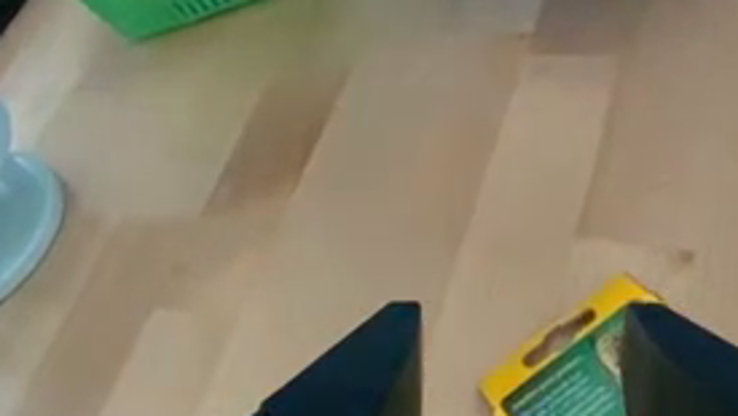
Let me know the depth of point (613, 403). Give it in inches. I'd estimate 11.4 inches.
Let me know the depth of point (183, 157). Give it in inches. I'd estimate 18.3 inches.
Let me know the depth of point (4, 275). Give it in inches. I'd estimate 17.7 inches.
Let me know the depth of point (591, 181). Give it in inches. I'd estimate 14.0 inches.
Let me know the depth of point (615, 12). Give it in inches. I'd estimate 16.0 inches.
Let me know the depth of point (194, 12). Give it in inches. I'd estimate 20.5 inches.
